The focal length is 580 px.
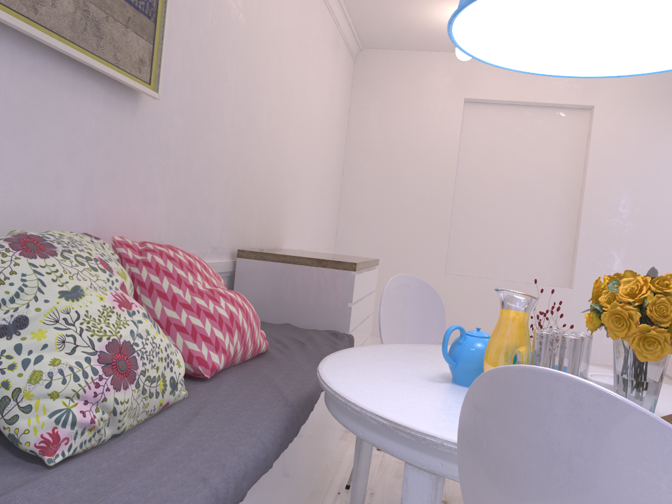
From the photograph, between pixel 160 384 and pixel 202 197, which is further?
pixel 202 197

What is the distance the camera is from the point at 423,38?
18.2 feet

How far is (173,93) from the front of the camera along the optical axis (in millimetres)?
2348

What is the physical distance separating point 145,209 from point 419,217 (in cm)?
403

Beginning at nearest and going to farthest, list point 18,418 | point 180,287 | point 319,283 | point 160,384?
point 18,418 → point 160,384 → point 180,287 → point 319,283

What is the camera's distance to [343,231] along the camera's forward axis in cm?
608

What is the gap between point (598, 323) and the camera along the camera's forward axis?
1.26 m

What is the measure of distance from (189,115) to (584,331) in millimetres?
4575

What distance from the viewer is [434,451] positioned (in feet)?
3.56

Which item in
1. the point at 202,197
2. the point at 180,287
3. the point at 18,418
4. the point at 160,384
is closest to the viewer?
the point at 18,418

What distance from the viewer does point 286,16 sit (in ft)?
12.0

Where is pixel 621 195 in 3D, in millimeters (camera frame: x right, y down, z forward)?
(2731, -537, 5574)

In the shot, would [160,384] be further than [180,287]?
No

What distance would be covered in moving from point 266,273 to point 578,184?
393cm

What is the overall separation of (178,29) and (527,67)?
151 centimetres

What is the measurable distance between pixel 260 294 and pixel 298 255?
11.4 inches

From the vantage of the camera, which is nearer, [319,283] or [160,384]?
[160,384]

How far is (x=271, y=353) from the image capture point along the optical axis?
225 cm

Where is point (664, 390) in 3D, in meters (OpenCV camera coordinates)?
(0.95, 0.40, 1.68)

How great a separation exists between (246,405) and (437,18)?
172 inches

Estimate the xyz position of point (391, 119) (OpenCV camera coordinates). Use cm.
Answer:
(57, -136, 598)

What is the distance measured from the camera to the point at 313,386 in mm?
1914

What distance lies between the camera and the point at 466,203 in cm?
598
